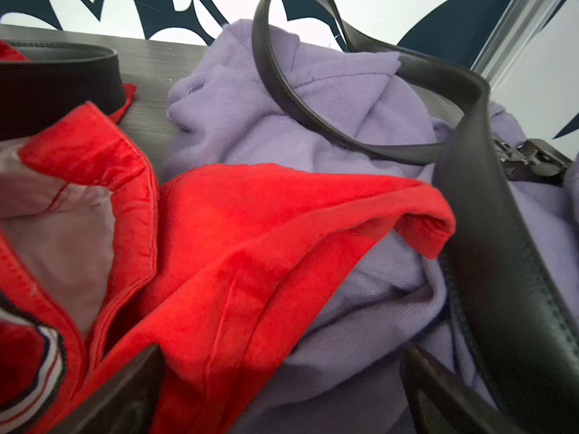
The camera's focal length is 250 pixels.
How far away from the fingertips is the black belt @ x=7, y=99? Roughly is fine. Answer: 0.17 meters.
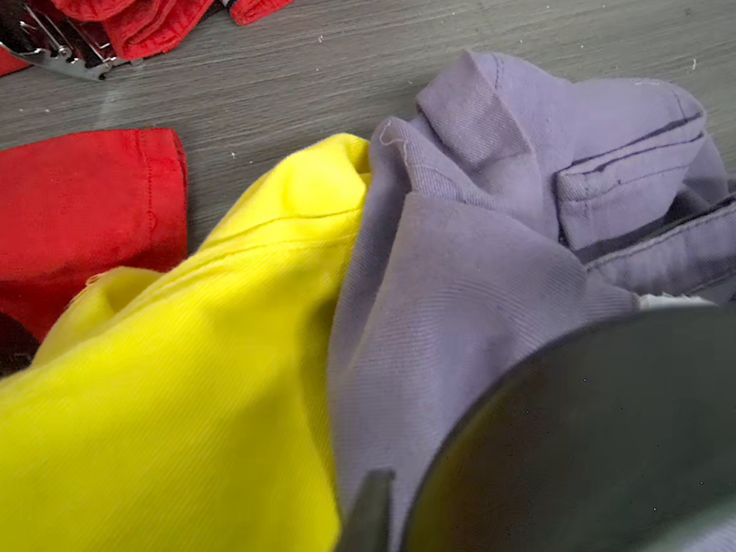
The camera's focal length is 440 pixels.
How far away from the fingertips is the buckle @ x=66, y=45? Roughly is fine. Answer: 0.30 meters.
